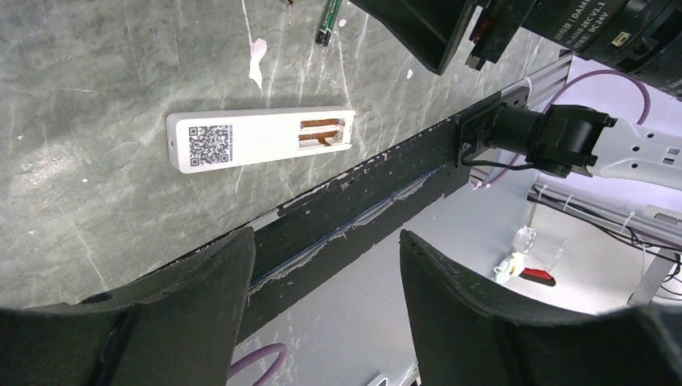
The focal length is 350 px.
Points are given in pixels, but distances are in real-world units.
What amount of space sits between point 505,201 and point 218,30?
2.121 feet

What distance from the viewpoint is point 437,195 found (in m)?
0.487

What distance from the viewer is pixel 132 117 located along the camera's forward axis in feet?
0.671

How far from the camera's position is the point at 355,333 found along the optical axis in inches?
18.94

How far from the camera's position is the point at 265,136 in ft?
0.808

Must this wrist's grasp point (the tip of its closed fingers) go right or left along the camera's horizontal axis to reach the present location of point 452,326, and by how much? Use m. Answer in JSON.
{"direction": "right", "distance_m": 0.032}

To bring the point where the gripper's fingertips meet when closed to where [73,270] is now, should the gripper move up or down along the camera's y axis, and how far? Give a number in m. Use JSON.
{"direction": "down", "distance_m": 0.030}

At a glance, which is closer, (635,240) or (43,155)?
(43,155)

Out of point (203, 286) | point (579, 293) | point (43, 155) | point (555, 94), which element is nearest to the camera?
point (203, 286)

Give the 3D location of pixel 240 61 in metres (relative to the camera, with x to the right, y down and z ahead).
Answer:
(-0.068, -0.091, 0.236)

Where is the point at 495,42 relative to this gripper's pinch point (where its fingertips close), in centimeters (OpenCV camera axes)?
(8.6, -9.7, 2.9)

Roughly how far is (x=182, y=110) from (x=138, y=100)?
0.086 feet

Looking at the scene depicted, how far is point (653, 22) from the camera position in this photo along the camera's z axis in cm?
14.4

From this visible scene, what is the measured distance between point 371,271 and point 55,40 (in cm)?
37.4

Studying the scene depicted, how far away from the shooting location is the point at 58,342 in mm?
49

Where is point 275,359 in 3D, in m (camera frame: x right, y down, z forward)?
(-0.070, 0.178, 0.376)

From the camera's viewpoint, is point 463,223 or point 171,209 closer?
point 171,209

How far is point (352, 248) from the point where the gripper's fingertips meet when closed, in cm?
25.2

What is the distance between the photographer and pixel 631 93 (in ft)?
2.002

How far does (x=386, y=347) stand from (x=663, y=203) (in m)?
0.599

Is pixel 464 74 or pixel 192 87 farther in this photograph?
pixel 464 74

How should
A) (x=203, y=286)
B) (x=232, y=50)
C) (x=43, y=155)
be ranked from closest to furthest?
(x=203, y=286)
(x=43, y=155)
(x=232, y=50)

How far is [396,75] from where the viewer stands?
346mm

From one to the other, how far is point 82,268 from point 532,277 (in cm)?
101.6

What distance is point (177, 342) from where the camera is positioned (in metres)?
0.081

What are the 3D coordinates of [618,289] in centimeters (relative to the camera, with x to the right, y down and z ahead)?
(77.4, 26.1, 95.2)

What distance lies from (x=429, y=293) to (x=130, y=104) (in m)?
0.197
